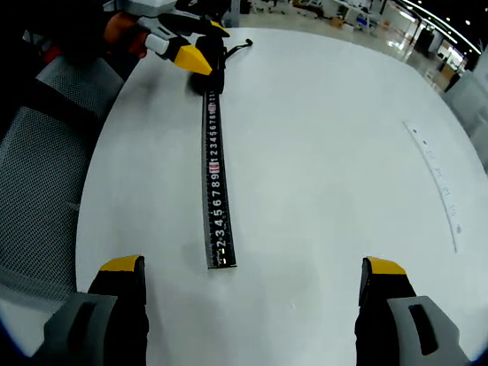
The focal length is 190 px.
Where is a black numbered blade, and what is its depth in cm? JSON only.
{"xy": [220, 254], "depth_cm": 14.8}
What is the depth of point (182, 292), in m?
0.139
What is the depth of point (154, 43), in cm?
16.0
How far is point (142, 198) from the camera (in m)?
0.182
